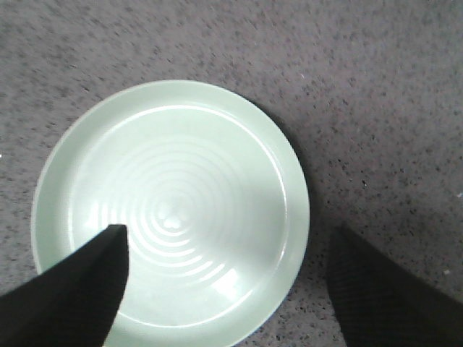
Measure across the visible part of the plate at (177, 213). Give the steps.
True span ~ 19.3 cm
Edges: (32, 213), (308, 213)
Span in pixels = 308 - 32 = 276 px
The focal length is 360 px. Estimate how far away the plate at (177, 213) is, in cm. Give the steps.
Depth = focal length * true span / span in pixels = 360 * 19.3 / 276 = 25.2 cm
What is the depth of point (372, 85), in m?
0.259
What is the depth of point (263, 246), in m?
0.245
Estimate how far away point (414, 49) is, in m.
0.261
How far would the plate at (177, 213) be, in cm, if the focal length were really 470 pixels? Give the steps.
Depth = focal length * true span / span in pixels = 470 * 19.3 / 276 = 32.9 cm
